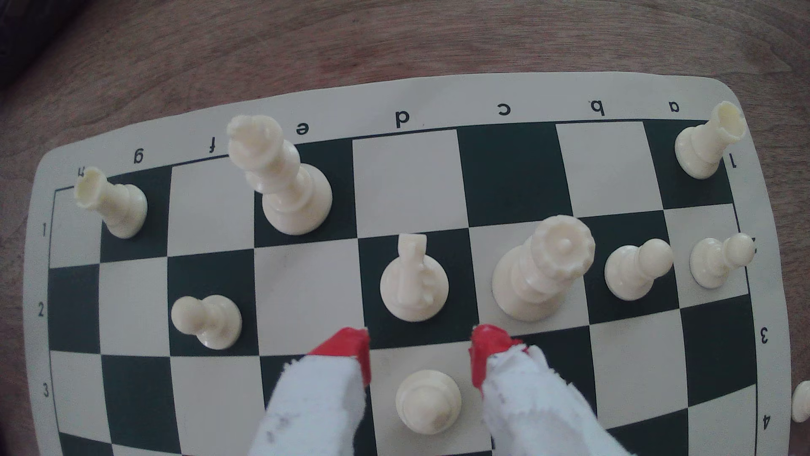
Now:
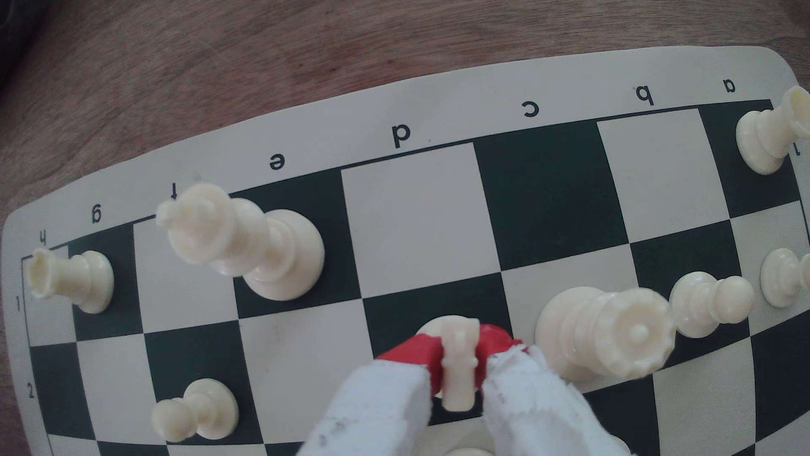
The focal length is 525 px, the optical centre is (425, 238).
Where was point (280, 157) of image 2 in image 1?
[305, 126]
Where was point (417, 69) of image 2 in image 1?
[419, 72]
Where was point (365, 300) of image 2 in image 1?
[359, 240]
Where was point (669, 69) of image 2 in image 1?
[622, 90]
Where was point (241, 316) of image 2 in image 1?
[256, 245]
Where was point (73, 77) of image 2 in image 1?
[126, 43]
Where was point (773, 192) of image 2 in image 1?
[706, 193]
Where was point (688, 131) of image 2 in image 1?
[633, 138]
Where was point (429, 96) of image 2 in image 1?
[427, 93]
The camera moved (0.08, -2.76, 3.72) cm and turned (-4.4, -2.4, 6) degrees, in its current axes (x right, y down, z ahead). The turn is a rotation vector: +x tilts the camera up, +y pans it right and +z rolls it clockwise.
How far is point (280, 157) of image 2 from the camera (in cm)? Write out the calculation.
Same point in image 1: (305, 126)
Lens distortion: small
Without the rotation = (305, 126) rotated by (4.4, 2.4, -6) degrees = (313, 97)
Parallax in y = 97 - 157 = -60 px
Pixels from centre = 97 - 238 = -141 px
Depth = (focal length * move down - pixels from centre * move ahead) / parallax = (525 * (-2.76) - (-141) * 3.72) / (-60) = (-1449 - (-524.52)) / (-60) = -924.48 / (-60) = 15.4 cm
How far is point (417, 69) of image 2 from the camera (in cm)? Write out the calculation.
Same point in image 1: (419, 72)
Lens distortion: too large to triangulate
Estimated depth ~ 14.8 cm
